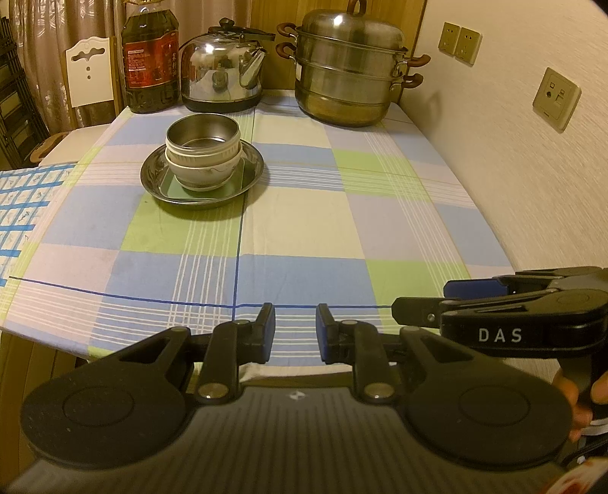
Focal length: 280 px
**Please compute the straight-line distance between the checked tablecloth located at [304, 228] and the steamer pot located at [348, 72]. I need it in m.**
Close to 0.396 m.

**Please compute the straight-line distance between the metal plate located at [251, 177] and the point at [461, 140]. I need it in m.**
Close to 0.495 m.

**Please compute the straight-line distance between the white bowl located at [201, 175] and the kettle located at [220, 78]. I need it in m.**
Close to 0.365 m.

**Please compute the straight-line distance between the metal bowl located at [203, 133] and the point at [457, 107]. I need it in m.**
Close to 0.581 m.

